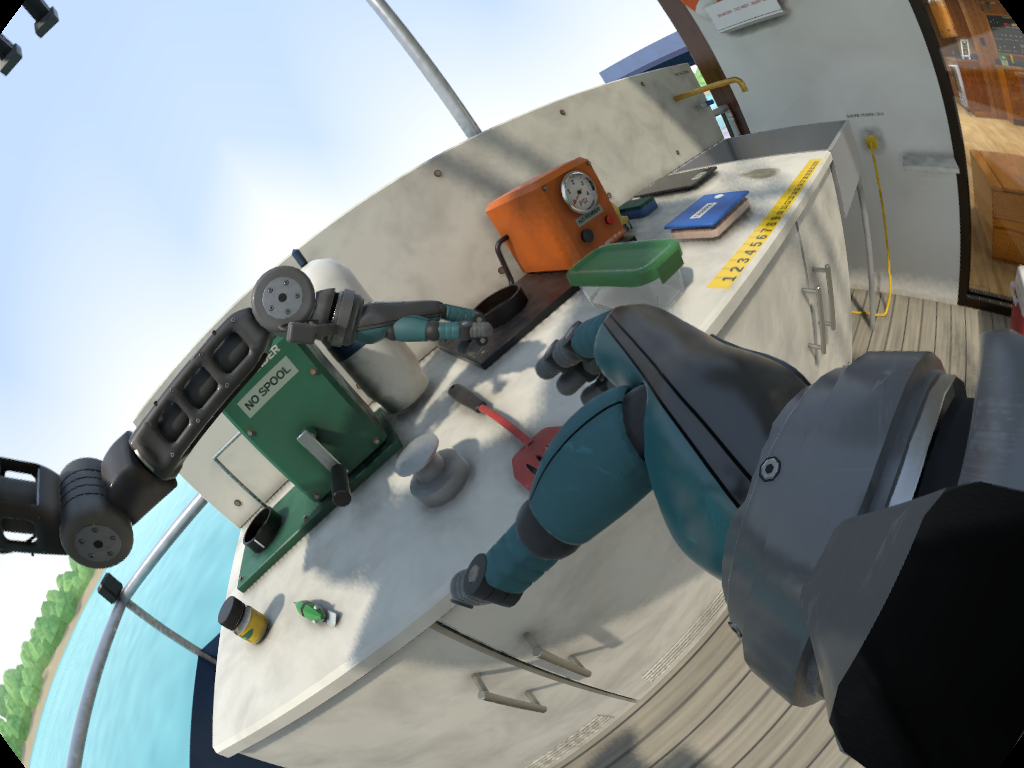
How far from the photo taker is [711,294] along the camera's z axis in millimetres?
404

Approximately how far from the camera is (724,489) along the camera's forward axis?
2.10 inches

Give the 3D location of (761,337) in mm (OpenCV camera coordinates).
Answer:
(372, -69, 469)

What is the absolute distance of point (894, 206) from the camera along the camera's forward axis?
850mm

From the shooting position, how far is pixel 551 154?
0.829 meters

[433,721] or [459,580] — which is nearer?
[459,580]

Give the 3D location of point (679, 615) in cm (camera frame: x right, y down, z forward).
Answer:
(32.1, 44.3, 57.0)

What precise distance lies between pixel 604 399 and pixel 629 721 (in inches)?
43.41

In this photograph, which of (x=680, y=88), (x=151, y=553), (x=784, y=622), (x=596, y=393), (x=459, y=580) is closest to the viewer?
(x=784, y=622)

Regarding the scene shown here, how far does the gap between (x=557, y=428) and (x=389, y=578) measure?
231 mm

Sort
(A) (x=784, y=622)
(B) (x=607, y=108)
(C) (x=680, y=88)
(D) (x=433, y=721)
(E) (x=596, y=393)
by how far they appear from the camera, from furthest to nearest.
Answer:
(C) (x=680, y=88)
(B) (x=607, y=108)
(D) (x=433, y=721)
(E) (x=596, y=393)
(A) (x=784, y=622)

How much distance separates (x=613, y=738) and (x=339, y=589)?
899 mm

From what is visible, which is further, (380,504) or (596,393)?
(380,504)

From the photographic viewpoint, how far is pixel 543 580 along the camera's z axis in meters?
0.357

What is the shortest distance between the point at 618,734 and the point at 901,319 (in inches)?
75.25

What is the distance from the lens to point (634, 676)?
57.2 centimetres

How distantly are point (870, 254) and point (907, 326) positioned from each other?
411mm

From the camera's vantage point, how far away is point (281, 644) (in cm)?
31.2

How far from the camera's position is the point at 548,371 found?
0.211 m

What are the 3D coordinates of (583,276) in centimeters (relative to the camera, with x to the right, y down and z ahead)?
(9.6, -14.4, 47.9)

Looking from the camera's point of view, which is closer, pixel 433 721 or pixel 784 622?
pixel 784 622

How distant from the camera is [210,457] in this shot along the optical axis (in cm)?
61.2

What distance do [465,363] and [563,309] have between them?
0.635 ft
